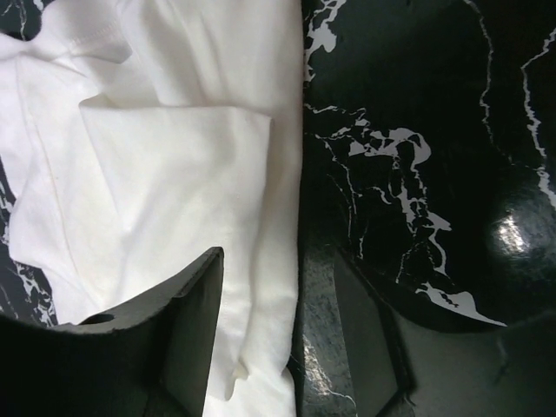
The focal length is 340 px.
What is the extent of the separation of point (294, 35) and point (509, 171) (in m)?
0.095

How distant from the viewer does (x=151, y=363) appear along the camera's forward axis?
6.8 cm

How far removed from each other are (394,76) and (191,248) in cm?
12.2

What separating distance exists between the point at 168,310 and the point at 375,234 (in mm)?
93

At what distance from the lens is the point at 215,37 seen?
14.9 cm

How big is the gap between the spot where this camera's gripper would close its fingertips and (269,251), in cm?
1.4

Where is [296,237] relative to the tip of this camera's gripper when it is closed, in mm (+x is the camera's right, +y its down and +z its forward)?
(9, -7, 13)

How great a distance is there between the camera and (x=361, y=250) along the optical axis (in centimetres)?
14.9

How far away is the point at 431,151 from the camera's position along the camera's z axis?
0.126 m

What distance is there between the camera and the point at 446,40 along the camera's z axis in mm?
115

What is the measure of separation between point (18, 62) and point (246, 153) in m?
0.170

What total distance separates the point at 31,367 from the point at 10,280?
38.6 cm

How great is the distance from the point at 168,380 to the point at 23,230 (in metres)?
0.243

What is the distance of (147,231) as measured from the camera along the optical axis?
18.2cm

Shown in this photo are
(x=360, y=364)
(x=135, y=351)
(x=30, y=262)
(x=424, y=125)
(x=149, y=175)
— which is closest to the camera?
(x=135, y=351)

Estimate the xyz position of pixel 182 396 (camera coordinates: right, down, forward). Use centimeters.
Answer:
(-2.6, 4.8, 8.9)

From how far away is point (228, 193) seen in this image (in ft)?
0.520

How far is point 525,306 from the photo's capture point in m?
0.123

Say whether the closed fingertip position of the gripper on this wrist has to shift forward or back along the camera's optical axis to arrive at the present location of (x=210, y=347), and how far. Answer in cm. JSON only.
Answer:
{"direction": "back", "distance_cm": 2.9}

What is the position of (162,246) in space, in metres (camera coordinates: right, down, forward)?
(-0.064, 0.018, 0.181)

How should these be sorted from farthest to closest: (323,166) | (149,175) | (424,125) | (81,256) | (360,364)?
(81,256) > (149,175) > (323,166) > (424,125) > (360,364)

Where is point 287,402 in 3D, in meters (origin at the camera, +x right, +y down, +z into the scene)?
(0.004, 0.105, 0.186)

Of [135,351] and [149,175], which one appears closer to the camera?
[135,351]

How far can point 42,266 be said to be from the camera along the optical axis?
256 mm

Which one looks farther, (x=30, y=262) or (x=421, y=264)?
(x=30, y=262)

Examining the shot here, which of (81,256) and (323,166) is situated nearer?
(323,166)

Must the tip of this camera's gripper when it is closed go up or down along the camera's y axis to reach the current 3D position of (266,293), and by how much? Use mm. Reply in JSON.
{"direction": "down", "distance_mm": 21}
